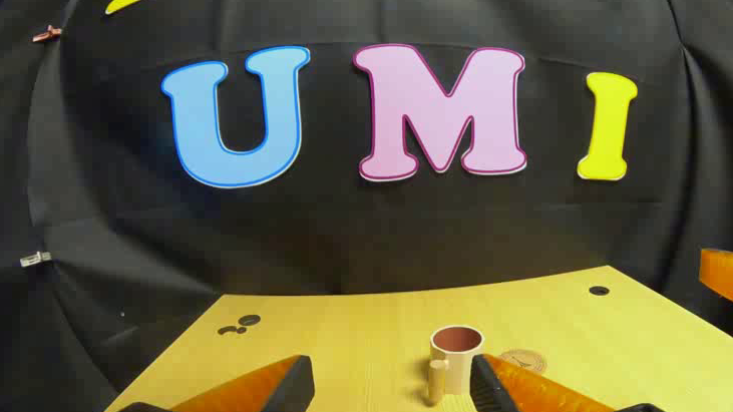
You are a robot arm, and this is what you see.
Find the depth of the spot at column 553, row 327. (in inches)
19.6
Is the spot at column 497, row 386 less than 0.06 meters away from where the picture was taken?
No.
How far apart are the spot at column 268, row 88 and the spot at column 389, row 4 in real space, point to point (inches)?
12.3
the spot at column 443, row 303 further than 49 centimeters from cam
Yes.
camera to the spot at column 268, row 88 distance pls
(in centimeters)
57.6
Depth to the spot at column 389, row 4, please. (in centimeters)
52.9
